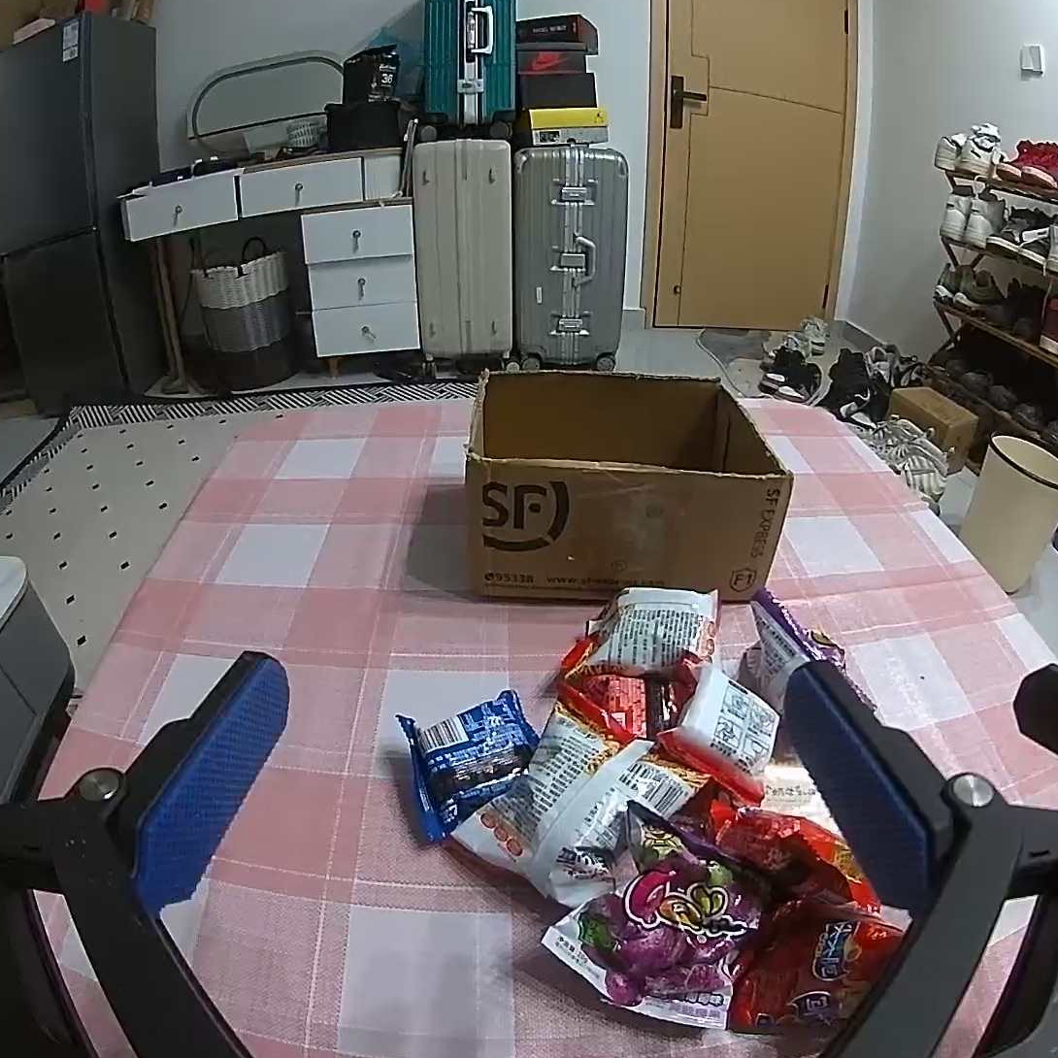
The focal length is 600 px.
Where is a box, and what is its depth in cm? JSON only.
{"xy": [602, 485], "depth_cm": 35.0}
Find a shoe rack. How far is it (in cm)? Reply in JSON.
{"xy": [985, 411], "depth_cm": 150.5}
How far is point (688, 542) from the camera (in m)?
0.365
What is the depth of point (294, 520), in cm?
46.8
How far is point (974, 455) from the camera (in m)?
1.587
